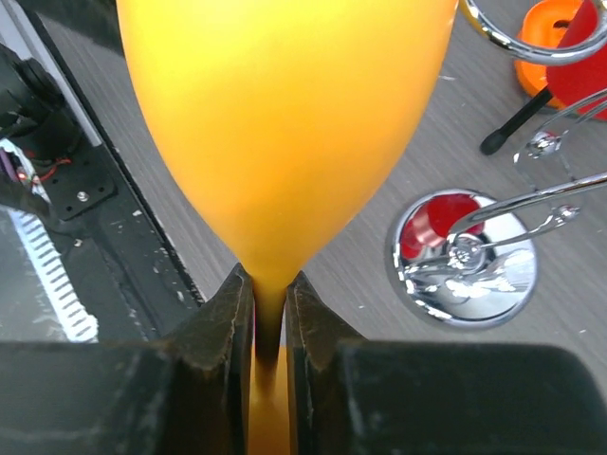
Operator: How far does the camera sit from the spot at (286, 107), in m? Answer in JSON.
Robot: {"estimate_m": 0.079}
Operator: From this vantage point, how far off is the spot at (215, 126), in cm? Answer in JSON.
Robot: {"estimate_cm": 8.3}
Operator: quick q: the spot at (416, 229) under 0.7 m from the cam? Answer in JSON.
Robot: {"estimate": true}
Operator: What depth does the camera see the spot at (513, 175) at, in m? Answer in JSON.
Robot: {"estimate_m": 0.462}
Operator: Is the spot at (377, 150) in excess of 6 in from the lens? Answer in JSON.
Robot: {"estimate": false}
